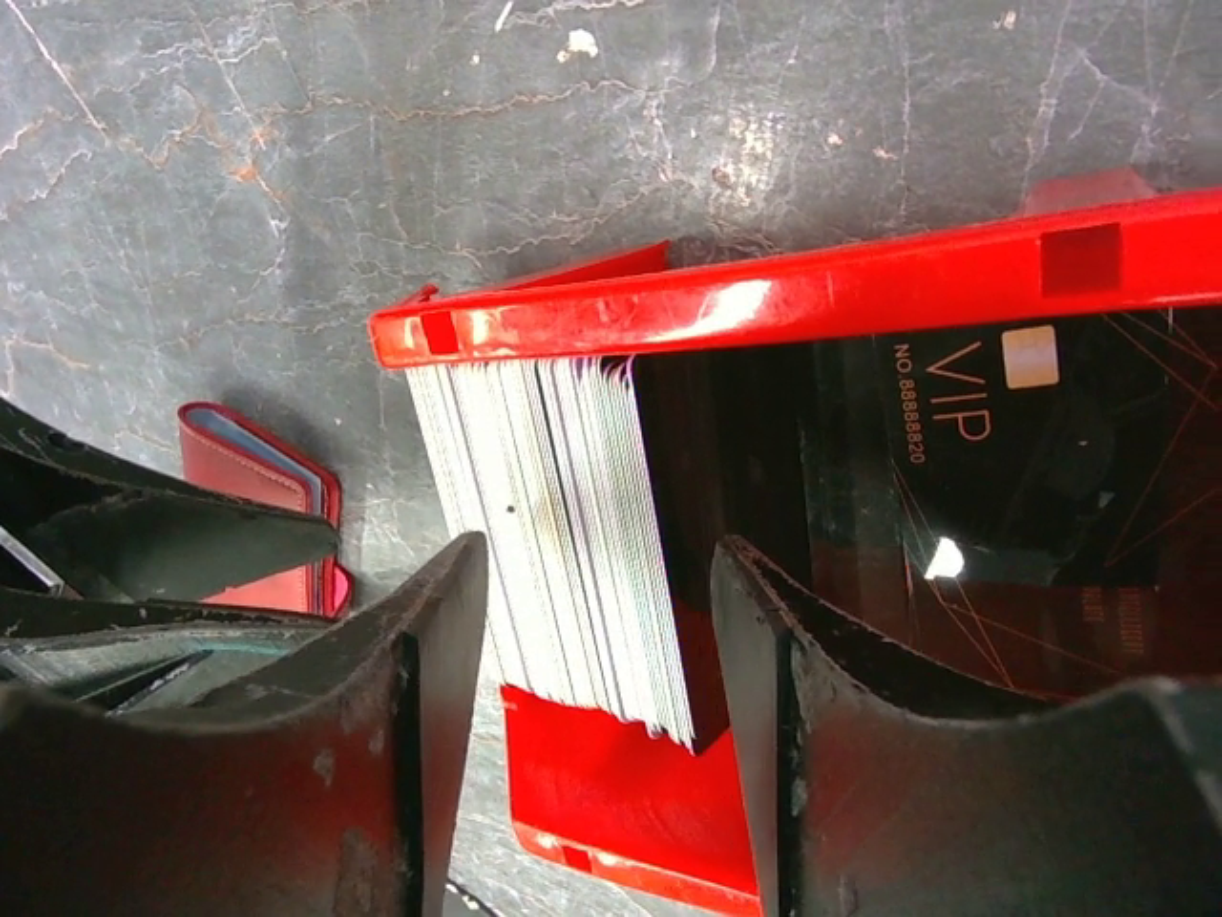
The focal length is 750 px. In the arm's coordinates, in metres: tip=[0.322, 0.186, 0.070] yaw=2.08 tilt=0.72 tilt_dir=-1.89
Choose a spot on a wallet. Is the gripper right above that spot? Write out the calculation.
Wallet: at (231, 457)
Going straight down, the gripper lands at: (604, 543)
Offset right in the picture ≈ -0.187 m
Offset up in the picture ≈ -0.030 m (measured parallel to the ground, though from here the point appears above the landing spot)
Picture right, in the arm's axes = (cos(yaw), sin(yaw)) = (cos(2.08), sin(2.08)) = (-0.487, 0.873)
Picture up, in the arm's axes = (-sin(yaw), cos(yaw)) = (-0.873, -0.487)
Move = offset right * picture right + offset up * picture up = -0.187 * (-0.487, 0.873) + (-0.030) * (-0.873, -0.487) = (0.117, -0.149) m
Goal = tip + move = (0.322, 0.186) + (0.117, -0.149) = (0.439, 0.037) m
Length of the move = sqrt(0.117^2 + (-0.149)^2) = 0.189 m
Lined up (within 0.02 m)? 0.189 >= 0.02, so no
